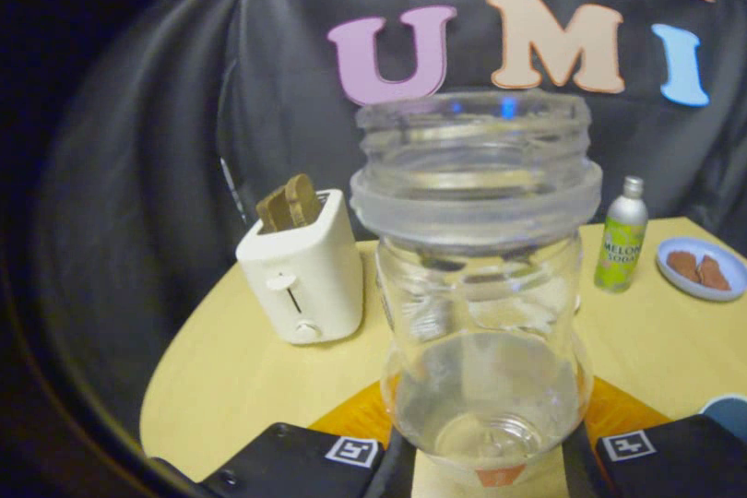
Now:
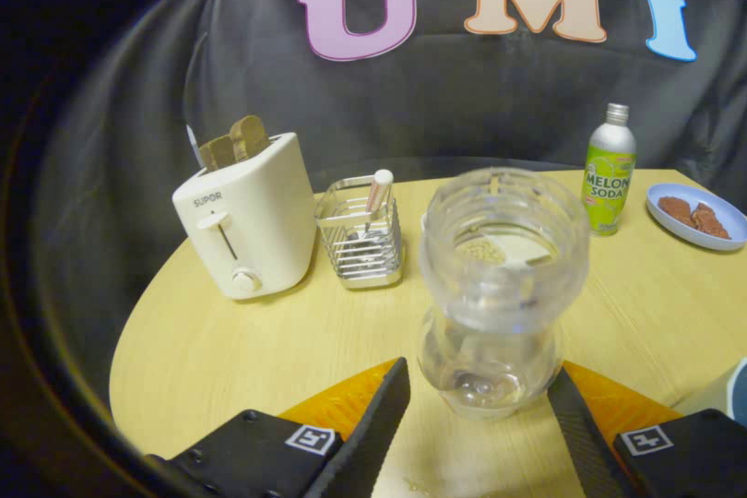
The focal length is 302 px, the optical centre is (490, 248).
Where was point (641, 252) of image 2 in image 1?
[648, 305]
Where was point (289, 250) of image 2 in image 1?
[345, 304]
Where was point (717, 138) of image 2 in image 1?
[727, 182]
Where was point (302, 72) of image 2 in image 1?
[337, 117]
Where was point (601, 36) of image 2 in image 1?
[619, 86]
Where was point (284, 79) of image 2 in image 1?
[319, 123]
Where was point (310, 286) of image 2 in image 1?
[364, 334]
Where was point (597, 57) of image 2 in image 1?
[615, 107]
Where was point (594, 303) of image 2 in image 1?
[607, 353]
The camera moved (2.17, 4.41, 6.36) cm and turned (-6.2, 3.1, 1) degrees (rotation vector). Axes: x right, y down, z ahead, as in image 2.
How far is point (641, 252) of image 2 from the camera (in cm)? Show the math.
In image 1: (648, 305)
Lens distortion: too large to triangulate
Depth ≈ 36.8 cm
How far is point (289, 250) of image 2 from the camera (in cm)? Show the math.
In image 1: (345, 304)
Lens distortion: too large to triangulate
Depth ≈ 27.3 cm
